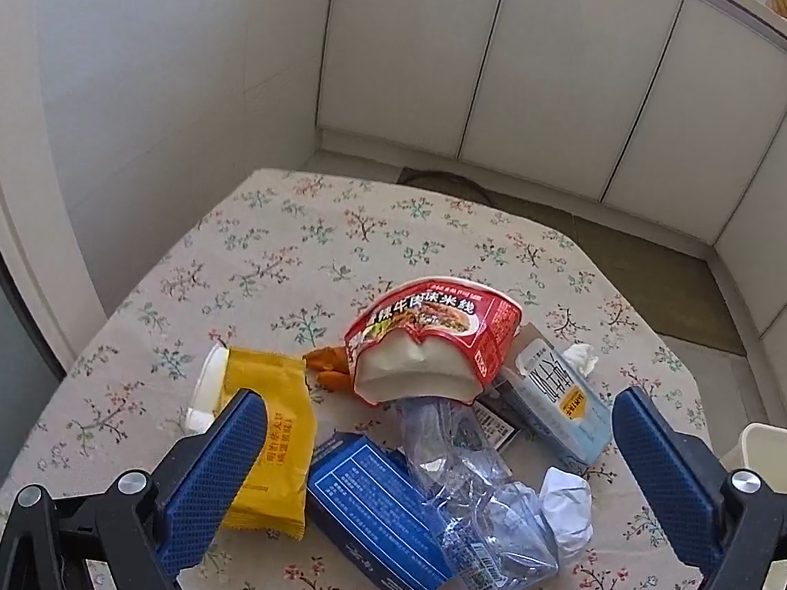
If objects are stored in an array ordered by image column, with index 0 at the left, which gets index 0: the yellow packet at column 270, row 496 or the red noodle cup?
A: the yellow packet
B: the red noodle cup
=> A
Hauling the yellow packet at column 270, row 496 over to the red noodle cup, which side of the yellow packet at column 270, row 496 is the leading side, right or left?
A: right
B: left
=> A
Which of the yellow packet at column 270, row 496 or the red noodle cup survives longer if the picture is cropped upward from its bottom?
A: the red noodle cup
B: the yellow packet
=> A
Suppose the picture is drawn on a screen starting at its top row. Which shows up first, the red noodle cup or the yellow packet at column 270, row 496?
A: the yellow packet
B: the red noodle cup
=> B
